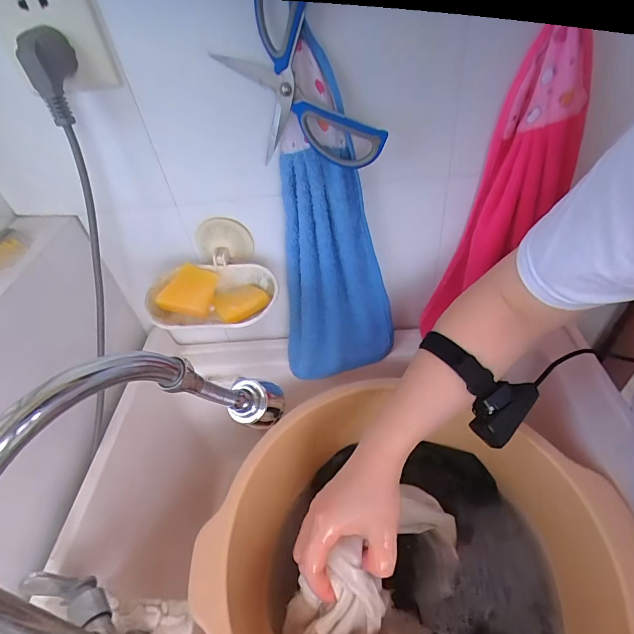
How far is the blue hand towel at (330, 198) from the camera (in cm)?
43.6
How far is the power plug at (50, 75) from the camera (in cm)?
32.4
